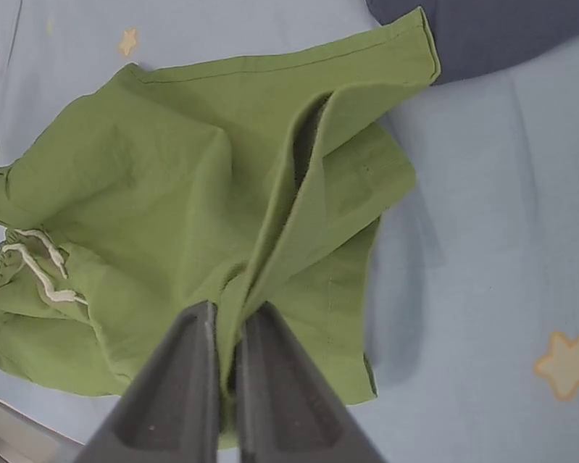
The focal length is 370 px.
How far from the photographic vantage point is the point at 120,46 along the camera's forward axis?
0.347 metres

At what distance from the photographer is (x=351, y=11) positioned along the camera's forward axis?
236 mm

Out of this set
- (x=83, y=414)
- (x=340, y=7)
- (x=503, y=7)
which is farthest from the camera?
(x=83, y=414)

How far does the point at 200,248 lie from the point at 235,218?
0.099ft

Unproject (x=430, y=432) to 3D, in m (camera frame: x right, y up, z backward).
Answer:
(0.085, -0.122, -0.222)

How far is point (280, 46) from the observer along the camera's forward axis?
0.261 metres

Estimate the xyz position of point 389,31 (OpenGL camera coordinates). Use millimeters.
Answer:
(68, 120, -214)

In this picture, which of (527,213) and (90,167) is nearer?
(527,213)

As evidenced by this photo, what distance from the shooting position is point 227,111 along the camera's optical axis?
273 mm

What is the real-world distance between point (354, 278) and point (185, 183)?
14.6 cm

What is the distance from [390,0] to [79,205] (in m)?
0.318

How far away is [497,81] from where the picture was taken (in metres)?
0.198

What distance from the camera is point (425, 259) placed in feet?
0.731

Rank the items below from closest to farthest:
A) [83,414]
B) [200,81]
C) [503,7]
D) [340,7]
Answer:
[503,7] < [340,7] < [200,81] < [83,414]

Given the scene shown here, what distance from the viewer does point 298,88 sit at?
245 mm

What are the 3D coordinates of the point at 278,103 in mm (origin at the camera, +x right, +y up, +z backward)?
(-6, 88, -253)

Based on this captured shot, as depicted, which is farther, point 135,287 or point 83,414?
point 83,414

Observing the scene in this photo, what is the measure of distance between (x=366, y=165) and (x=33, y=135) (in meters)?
0.447

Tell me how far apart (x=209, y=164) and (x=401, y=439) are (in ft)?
0.713

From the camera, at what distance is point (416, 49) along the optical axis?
0.206 metres

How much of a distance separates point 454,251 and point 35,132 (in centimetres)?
49.7

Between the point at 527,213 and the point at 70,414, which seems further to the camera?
the point at 70,414

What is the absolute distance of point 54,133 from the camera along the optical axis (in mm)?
288
